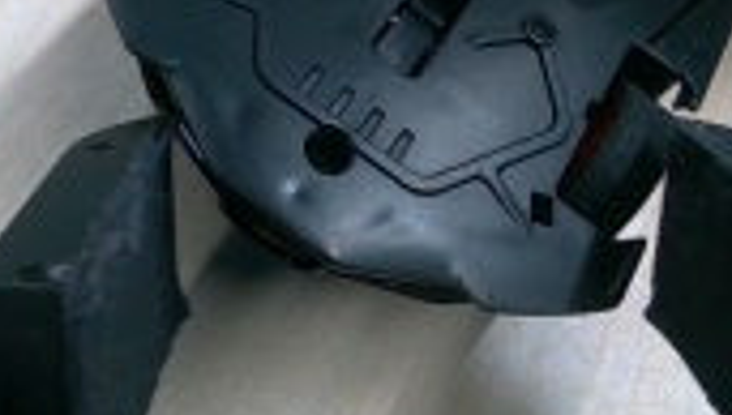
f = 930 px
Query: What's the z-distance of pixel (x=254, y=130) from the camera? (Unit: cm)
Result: 8.3 cm
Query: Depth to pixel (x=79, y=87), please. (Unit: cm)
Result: 12.4 cm
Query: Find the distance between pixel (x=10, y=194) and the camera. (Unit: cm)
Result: 11.6 cm
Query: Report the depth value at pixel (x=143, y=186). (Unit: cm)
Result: 8.0 cm
